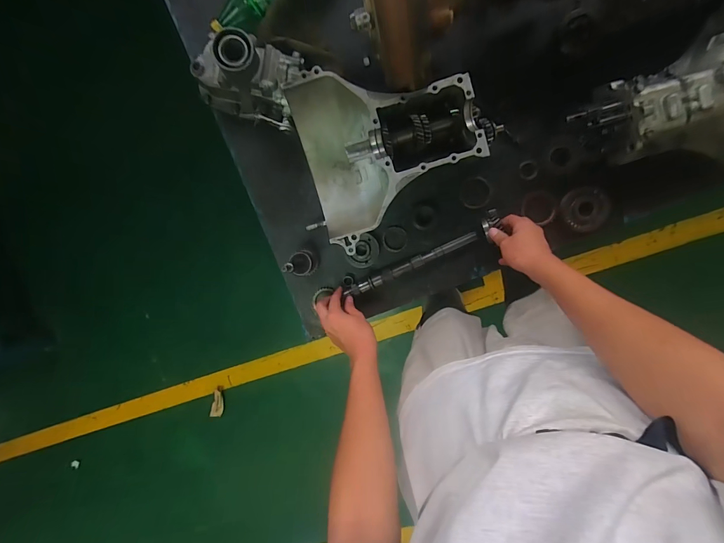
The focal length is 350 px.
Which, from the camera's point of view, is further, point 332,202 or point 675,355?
point 332,202

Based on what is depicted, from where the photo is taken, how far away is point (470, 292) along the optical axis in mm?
1398

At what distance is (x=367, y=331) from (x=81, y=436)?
6.516 ft

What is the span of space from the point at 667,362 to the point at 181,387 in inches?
69.77

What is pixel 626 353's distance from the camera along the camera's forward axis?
0.371m

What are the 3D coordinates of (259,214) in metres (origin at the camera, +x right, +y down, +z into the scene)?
(-0.216, -0.121, 0.742)

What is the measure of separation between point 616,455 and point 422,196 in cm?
49.9

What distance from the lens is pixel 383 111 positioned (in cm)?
57.8

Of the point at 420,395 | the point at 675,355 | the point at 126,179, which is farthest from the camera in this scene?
the point at 126,179

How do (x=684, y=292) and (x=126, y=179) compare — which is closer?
(x=684, y=292)

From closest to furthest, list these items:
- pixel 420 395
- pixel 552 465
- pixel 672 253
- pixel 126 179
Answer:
pixel 552 465, pixel 420 395, pixel 672 253, pixel 126 179

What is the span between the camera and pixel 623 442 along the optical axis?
11.29 inches

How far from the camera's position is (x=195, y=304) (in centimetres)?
170.2

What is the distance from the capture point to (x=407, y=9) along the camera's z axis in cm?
44.8

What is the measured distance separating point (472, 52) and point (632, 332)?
1.868 ft

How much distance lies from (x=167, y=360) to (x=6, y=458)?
1.104m

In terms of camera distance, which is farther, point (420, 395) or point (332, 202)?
point (332, 202)

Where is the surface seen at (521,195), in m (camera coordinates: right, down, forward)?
(0.305, -0.145, 0.672)

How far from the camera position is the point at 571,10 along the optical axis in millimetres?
619

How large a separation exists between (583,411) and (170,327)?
5.709 ft

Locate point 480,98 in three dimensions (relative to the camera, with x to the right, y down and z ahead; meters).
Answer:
(0.226, -0.332, 0.673)

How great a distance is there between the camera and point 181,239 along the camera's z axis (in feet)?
5.410

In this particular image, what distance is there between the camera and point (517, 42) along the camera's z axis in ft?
2.160
